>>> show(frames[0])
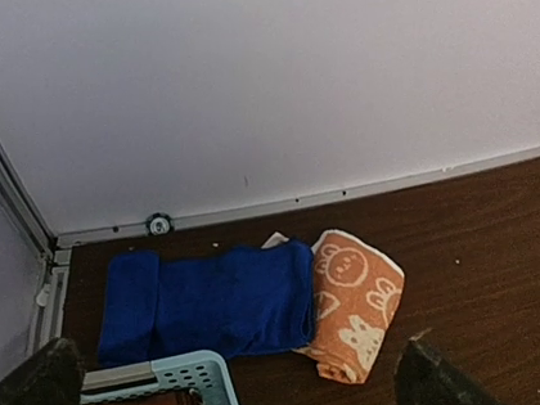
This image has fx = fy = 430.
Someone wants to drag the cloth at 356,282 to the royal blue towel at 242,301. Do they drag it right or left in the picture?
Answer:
left
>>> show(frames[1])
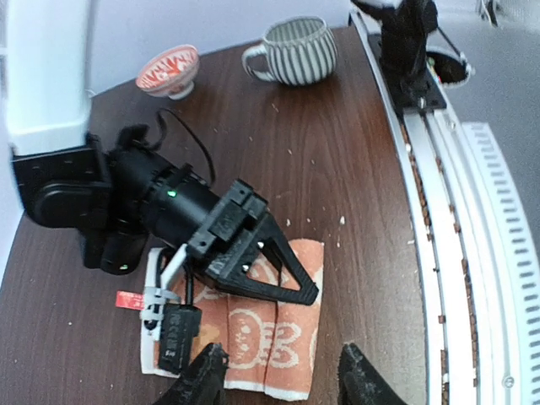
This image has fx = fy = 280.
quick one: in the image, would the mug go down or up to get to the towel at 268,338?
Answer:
down
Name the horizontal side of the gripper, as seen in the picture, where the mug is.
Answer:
right
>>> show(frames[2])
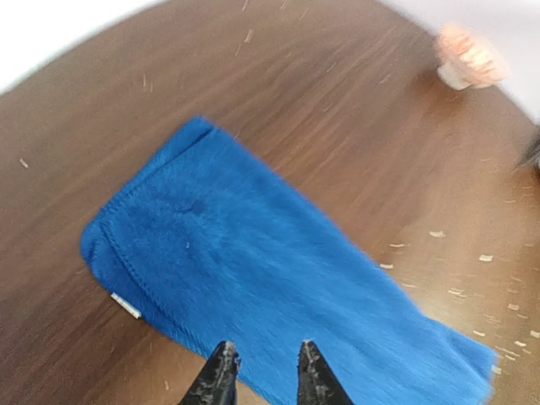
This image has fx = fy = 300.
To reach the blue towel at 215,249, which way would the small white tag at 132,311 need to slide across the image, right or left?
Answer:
right
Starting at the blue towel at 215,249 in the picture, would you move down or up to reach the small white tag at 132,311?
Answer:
down
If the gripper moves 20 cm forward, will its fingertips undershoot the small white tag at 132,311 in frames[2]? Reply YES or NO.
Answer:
NO
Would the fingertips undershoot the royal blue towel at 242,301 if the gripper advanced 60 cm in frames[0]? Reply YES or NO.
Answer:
NO
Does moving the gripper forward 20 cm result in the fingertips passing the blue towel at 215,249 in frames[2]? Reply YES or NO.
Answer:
YES
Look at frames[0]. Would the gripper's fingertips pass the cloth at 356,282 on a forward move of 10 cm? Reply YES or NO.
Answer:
NO
